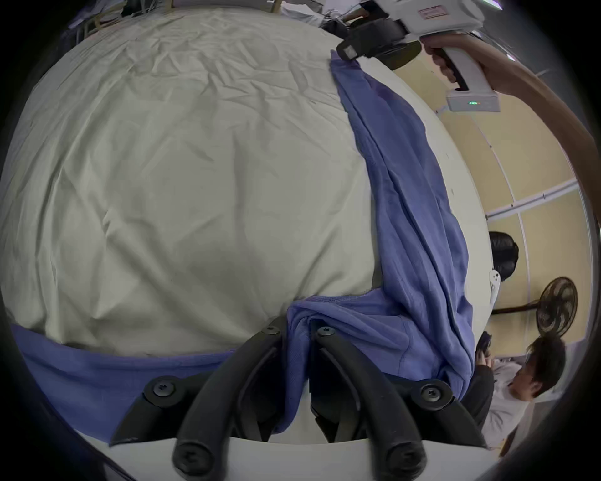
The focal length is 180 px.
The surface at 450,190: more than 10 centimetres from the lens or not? Yes
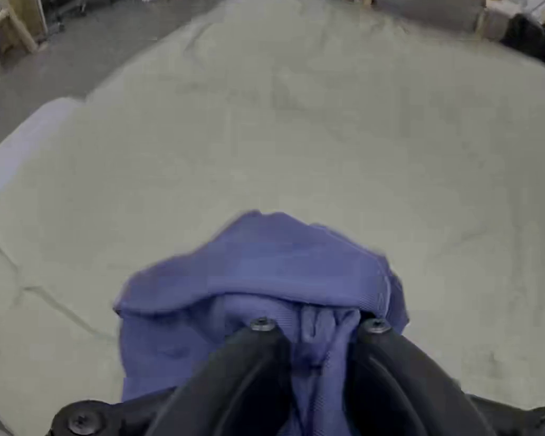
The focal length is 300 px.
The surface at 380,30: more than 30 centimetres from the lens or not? Yes
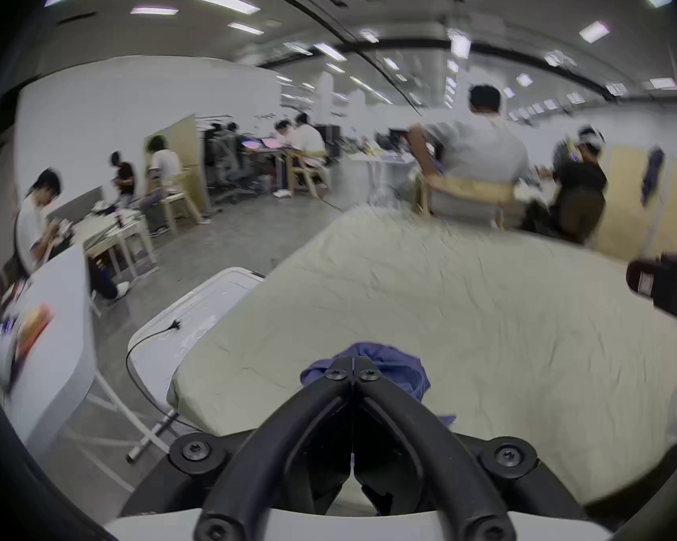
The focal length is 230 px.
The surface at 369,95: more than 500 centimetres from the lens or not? Yes
